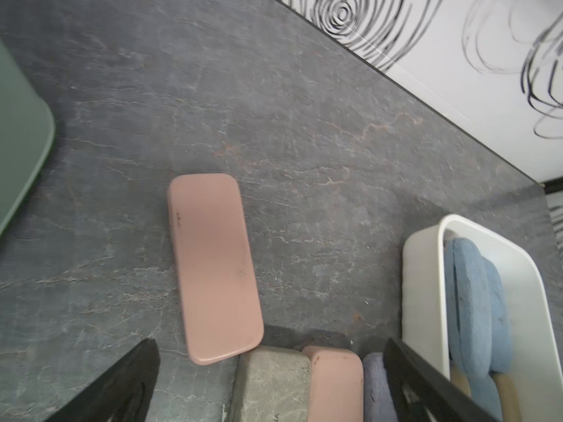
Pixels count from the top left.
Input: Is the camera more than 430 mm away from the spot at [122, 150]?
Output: no
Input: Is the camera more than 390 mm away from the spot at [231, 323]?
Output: no
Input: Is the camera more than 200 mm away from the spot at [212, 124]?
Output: yes
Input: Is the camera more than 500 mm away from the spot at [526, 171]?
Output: yes
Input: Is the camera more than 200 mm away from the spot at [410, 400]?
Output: no
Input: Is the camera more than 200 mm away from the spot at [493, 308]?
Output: yes
